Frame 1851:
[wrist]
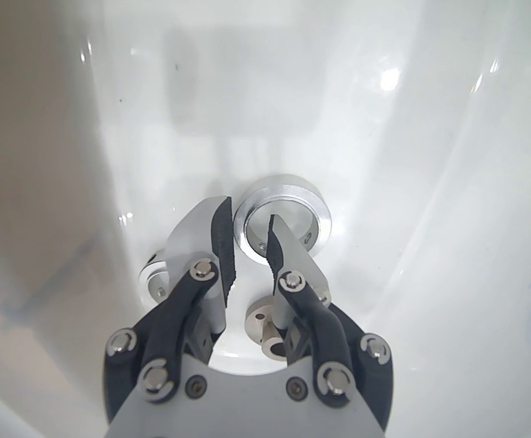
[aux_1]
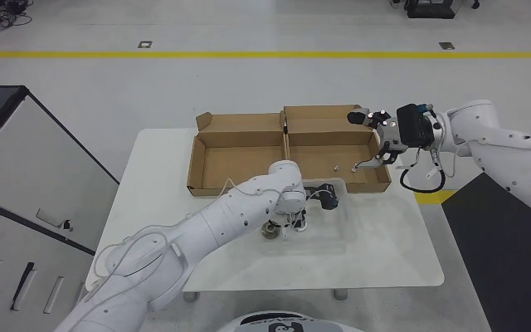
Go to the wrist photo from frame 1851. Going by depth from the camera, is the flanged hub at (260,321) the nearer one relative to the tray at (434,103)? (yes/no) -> No
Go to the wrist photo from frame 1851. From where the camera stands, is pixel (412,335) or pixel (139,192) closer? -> Pixel (139,192)
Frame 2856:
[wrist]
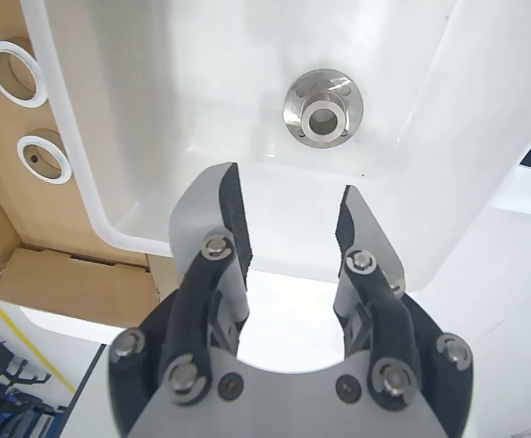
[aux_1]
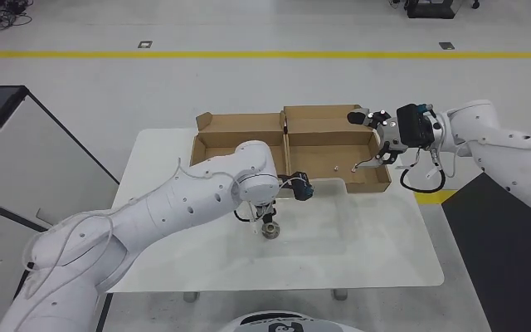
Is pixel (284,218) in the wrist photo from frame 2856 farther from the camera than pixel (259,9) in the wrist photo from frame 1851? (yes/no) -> Yes
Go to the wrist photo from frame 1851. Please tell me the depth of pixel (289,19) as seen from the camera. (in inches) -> 4in
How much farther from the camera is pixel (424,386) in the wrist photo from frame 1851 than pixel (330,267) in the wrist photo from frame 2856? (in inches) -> 2in
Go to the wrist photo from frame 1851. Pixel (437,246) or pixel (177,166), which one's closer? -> Pixel (177,166)
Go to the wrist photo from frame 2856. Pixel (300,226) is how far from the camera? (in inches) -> 8in
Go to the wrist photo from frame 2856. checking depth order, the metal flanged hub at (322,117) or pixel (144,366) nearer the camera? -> Pixel (144,366)
